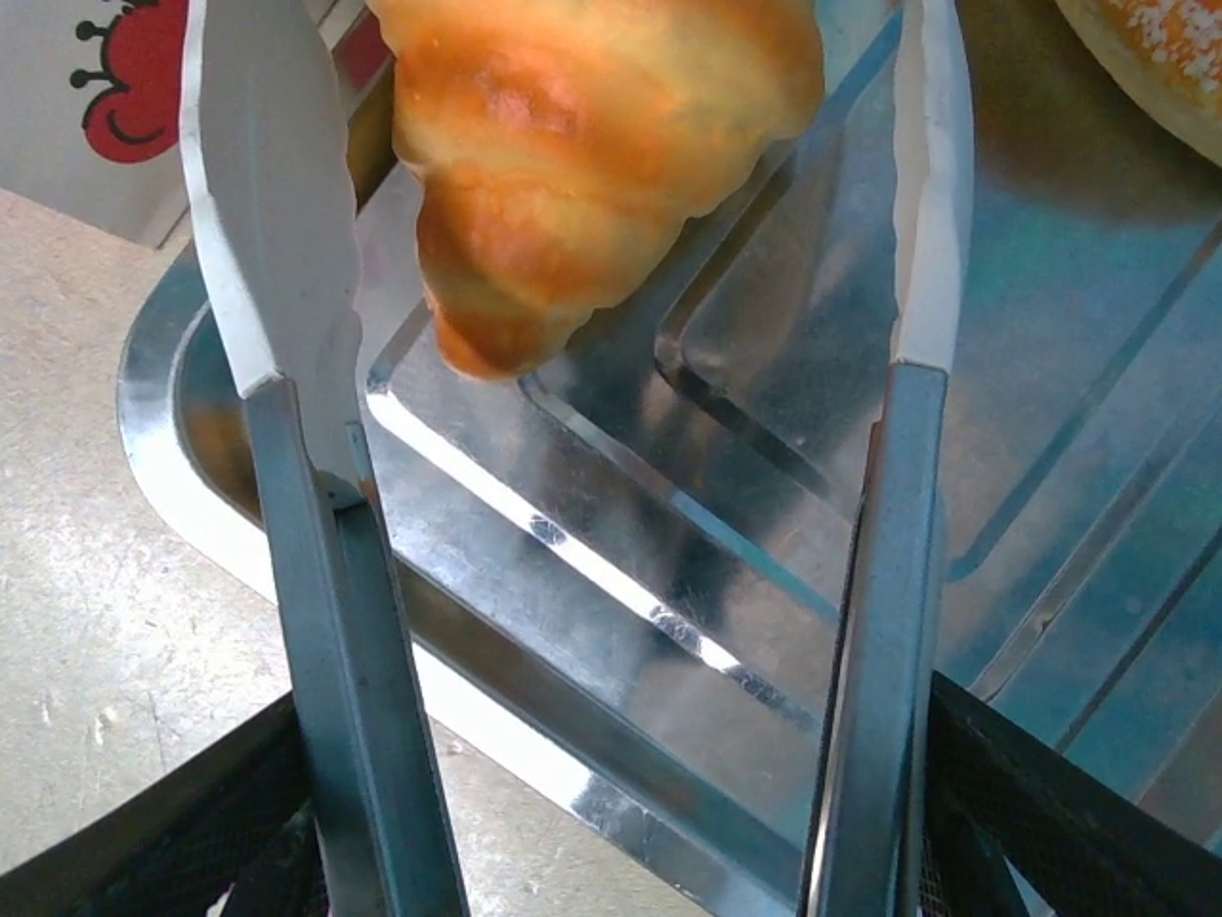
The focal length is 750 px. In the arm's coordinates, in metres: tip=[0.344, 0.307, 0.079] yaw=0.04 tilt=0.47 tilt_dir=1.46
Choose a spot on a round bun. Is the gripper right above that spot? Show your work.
Round bun: at (1159, 46)
Where the gripper would land: (600, 597)
Error right in the image ≈ 0.101 m
Error up in the image ≈ 0.105 m
Image right, in the arm's axes = (cos(yaw), sin(yaw)) = (cos(0.04), sin(0.04)) = (0.999, 0.040)
Image up, in the arm's axes = (-sin(yaw), cos(yaw)) = (-0.040, 0.999)
Move = error right × image right + error up × image up = 0.101 × (0.999, 0.040) + 0.105 × (-0.040, 0.999) = (0.097, 0.109) m
New position = tip + move = (0.344, 0.307) + (0.097, 0.109) = (0.441, 0.416) m
Length of the move = √(0.097² + 0.109²) = 0.146 m
Lined up (within 0.02 m)? 0.146 ≥ 0.02, so no
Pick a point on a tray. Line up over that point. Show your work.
Tray: at (621, 524)
Where the gripper would land: (600, 597)
Error right in the image ≈ 0.005 m
Error up in the image ≈ 0.016 m
Image right, in the arm's axes = (cos(yaw), sin(yaw)) = (cos(0.04), sin(0.04)) = (0.999, 0.040)
Image up, in the arm's axes = (-sin(yaw), cos(yaw)) = (-0.040, 0.999)
Move = error right × image right + error up × image up = 0.005 × (0.999, 0.040) + 0.016 × (-0.040, 0.999) = (0.004, 0.016) m
New position = tip + move = (0.344, 0.307) + (0.004, 0.016) = (0.348, 0.323) m
Length of the move = √(0.004² + 0.016²) = 0.016 m
Lined up before the move (within 0.02 m)? 0.016 < 0.02, so yes
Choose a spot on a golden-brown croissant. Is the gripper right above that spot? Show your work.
Golden-brown croissant: at (566, 128)
Where the gripper would land: (600, 597)
Error right in the image ≈ -0.007 m
Error up in the image ≈ 0.083 m
Image right, in the arm's axes = (cos(yaw), sin(yaw)) = (cos(0.04), sin(0.04)) = (0.999, 0.040)
Image up, in the arm's axes = (-sin(yaw), cos(yaw)) = (-0.040, 0.999)
Move = error right × image right + error up × image up = -0.007 × (0.999, 0.040) + 0.083 × (-0.040, 0.999) = (-0.010, 0.083) m
New position = tip + move = (0.344, 0.307) + (-0.010, 0.083) = (0.334, 0.390) m
Length of the move = √((-0.010)² + 0.083²) = 0.084 m
Lined up (within 0.02 m)? 0.084 ≥ 0.02, so no
